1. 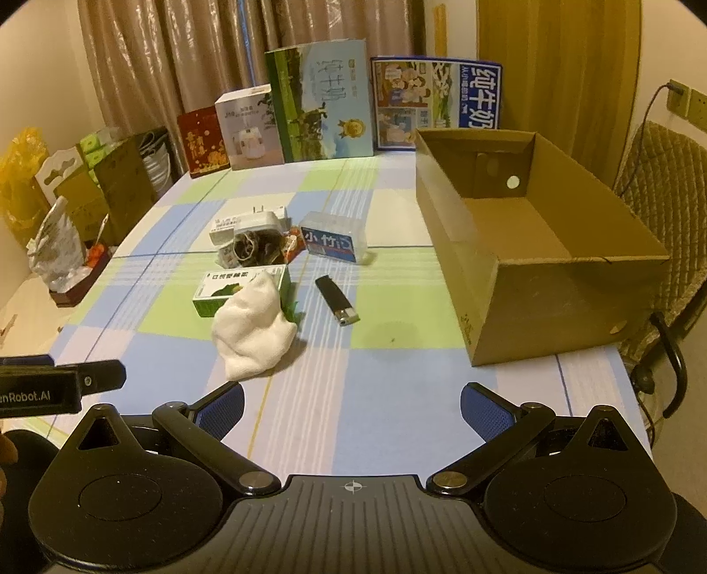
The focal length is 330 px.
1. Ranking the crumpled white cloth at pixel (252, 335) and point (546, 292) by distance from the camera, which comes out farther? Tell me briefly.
The crumpled white cloth at pixel (252, 335).
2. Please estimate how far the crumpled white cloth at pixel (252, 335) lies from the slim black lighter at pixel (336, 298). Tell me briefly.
approx 11.0 centimetres
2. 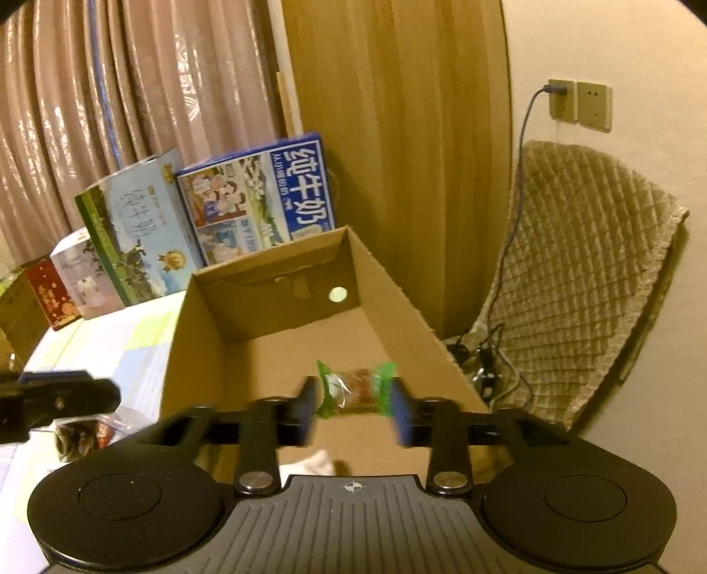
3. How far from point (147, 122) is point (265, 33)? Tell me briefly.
About 63.9 centimetres, straight-line.
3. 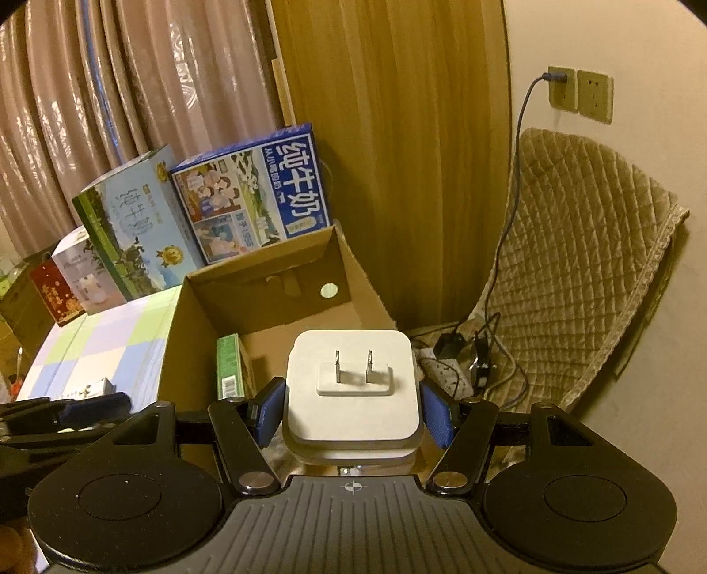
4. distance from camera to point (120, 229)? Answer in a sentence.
That's 51.4 centimetres.
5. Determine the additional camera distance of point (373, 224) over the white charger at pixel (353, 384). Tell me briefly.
63.3 centimetres behind.
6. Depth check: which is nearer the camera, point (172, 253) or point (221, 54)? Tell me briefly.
Point (172, 253), it seems.
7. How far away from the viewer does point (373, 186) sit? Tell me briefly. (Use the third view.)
Roughly 69.9 centimetres.
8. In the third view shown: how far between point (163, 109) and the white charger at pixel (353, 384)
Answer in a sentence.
I get 155.9 centimetres.
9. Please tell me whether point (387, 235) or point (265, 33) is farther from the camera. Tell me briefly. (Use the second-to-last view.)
point (265, 33)
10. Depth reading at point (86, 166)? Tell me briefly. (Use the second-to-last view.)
Close to 110.3 centimetres.
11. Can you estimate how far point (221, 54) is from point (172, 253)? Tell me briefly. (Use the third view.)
Close to 108.1 centimetres.
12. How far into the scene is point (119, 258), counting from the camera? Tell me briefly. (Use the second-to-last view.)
Maybe 53.5 centimetres.
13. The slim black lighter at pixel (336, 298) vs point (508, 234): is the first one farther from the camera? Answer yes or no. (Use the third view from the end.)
No
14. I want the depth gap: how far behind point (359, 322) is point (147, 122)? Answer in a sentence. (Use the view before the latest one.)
It's 63.6 centimetres farther away.
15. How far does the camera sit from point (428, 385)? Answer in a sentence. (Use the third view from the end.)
The depth is 30.1 centimetres.
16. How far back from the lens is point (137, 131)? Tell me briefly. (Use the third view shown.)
Depth: 109.5 centimetres.
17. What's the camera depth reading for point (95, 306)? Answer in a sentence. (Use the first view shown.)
The depth is 43.2 centimetres.
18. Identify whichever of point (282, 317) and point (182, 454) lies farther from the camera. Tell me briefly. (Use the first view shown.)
Farther: point (282, 317)
